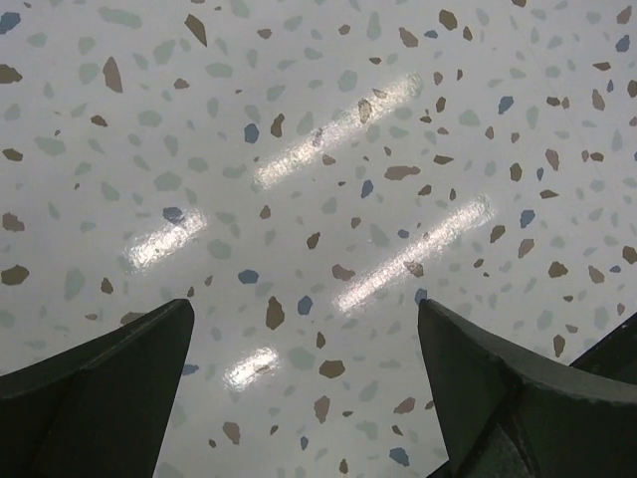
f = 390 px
Prompt: Range to the spot at pixel column 225, row 414?
Response: 30.9 centimeters

Prompt: Estimate, in the real 3D scene, the distance from the spot at pixel column 81, row 339 to the spot at pixel column 155, row 155.
Response: 15.1 centimeters

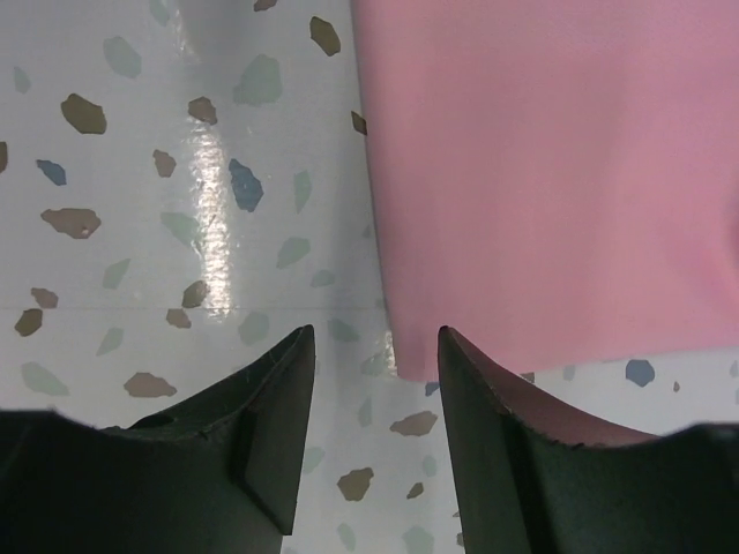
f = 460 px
Prompt: Range to the spot at pixel column 610, row 264?
Response: 19.0 centimeters

Prompt: Estimate, in the real 3D scene, the distance from the spot at pixel column 476, row 216 to the spot at pixel column 245, row 470.
Response: 13.6 centimeters

